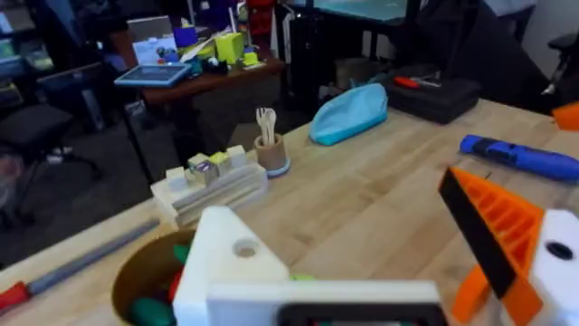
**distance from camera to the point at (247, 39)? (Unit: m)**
I'd say 1.740 m.

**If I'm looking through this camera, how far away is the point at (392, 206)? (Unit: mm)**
Somewhere near 582 mm.

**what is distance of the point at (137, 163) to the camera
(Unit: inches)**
Close to 97.6 in.

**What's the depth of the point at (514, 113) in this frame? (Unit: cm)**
Estimated at 81.8 cm.

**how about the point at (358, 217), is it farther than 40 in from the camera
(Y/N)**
N

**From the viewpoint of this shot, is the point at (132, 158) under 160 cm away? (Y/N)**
N

